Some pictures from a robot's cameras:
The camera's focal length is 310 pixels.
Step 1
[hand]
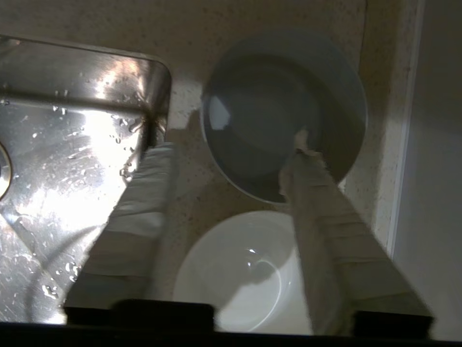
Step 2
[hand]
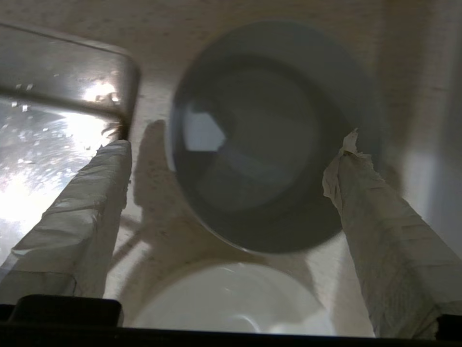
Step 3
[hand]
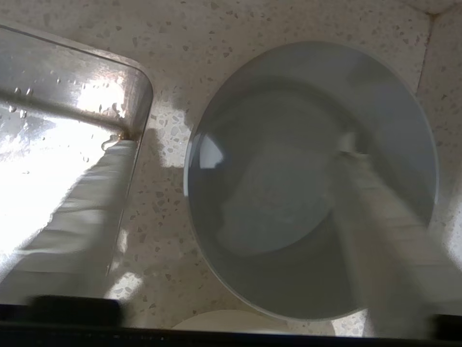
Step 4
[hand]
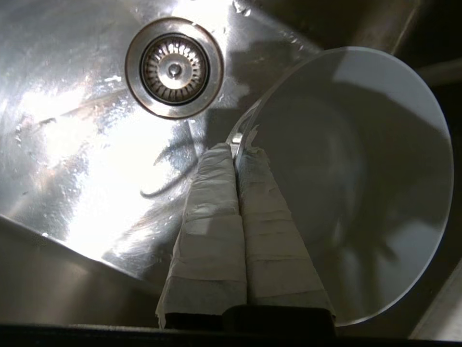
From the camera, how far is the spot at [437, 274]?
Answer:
248mm, roughly.
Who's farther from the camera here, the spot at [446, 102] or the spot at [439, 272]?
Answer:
The spot at [446, 102] is further.
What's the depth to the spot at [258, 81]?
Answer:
About 391mm from the camera.
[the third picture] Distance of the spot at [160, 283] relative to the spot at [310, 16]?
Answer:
Best guess: 192mm.
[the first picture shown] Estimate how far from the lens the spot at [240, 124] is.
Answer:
It's 272mm away.
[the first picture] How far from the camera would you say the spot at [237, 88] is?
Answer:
Around 273mm.
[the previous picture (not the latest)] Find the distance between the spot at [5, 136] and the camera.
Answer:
The depth is 325mm.
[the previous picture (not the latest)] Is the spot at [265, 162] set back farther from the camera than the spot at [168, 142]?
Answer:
Yes.
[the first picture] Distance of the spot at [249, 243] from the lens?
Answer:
I'd say 273mm.
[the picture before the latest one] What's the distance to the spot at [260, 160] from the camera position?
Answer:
It's 218mm away.
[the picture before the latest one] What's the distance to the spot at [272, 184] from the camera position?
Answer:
Maybe 216mm.
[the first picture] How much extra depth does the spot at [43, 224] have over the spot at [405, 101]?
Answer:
Roughly 144mm farther from the camera.
